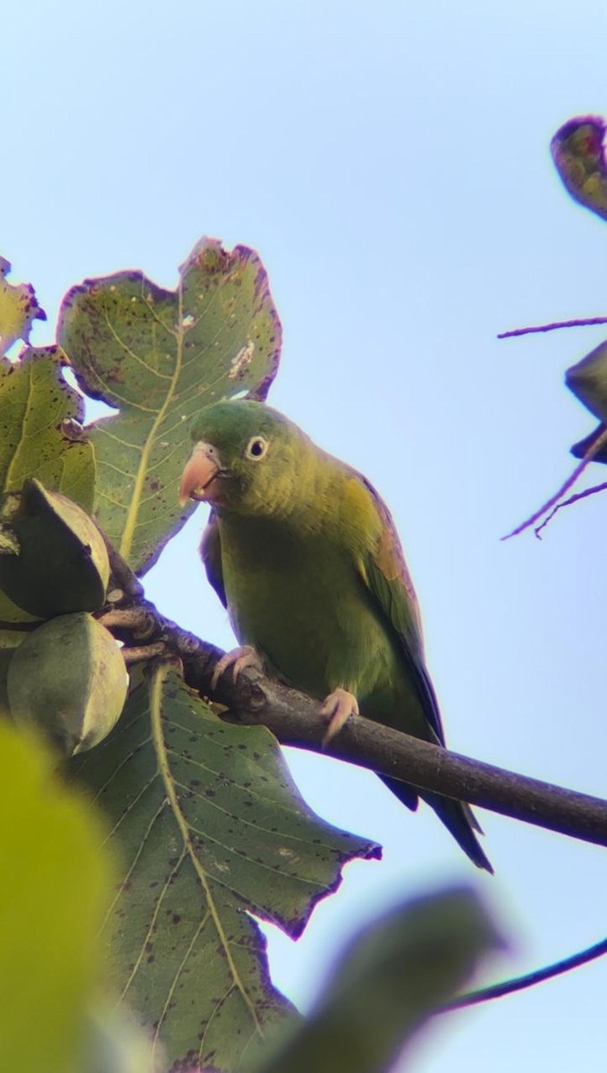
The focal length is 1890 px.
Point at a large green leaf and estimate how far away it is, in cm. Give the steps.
Position in the image: (164, 377)
Edges: (113, 538), (209, 242)
Apparent span = √((209 − 113)² + (538 − 242)²) = 311 px
Real span ≈ 10.5 cm
Distance = focal length × real span ÷ apparent span = 1890 × 10.5 ÷ 311 = 63.8 cm
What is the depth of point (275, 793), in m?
0.566
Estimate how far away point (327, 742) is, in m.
0.595
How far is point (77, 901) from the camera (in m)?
0.355
